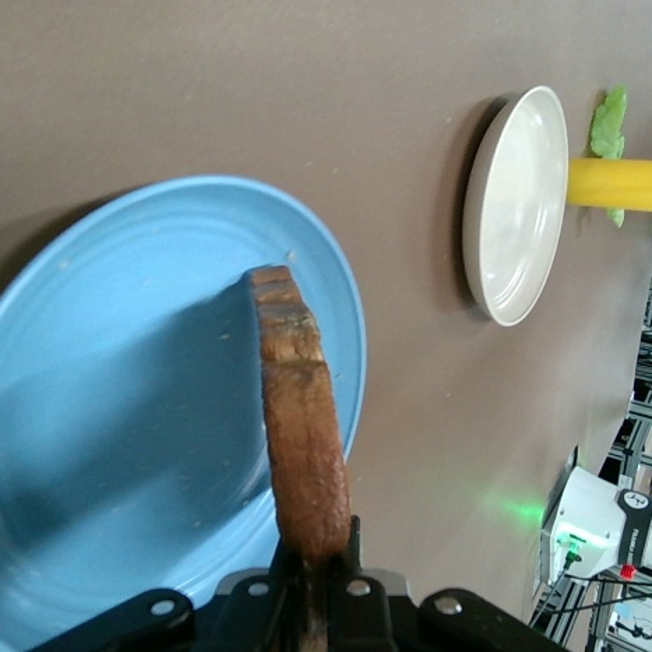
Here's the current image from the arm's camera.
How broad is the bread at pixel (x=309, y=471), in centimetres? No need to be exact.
2 centimetres
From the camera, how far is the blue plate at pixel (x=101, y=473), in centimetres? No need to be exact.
21 centimetres
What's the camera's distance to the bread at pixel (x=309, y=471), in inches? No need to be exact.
5 inches
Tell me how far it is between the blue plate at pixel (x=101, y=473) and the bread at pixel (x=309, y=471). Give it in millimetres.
116 millimetres
